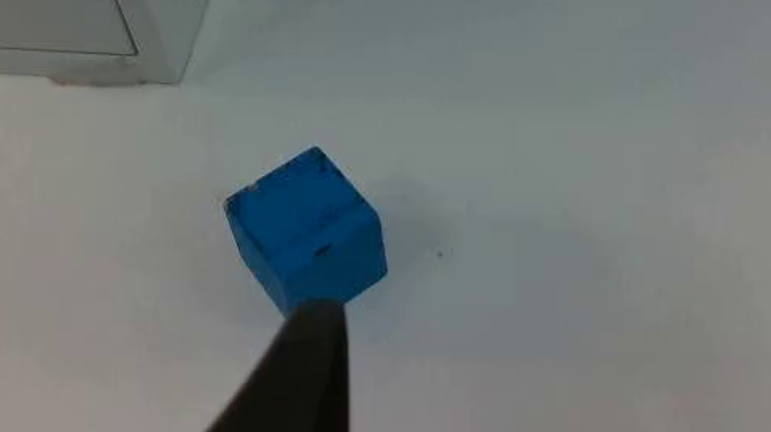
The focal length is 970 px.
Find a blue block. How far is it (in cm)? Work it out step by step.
Location: (306, 229)
Endpoints: (272, 173), (348, 299)
Size in pixels = sqrt((348 - 272)^2 + (299 - 173)^2) = 147 px
True size: about 6.5 cm
Depth = focal length * true size / size in pixels = 970 * 6.5 / 147 = 42.9 cm
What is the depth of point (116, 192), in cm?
48.0
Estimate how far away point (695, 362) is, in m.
0.403
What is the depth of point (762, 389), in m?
0.394
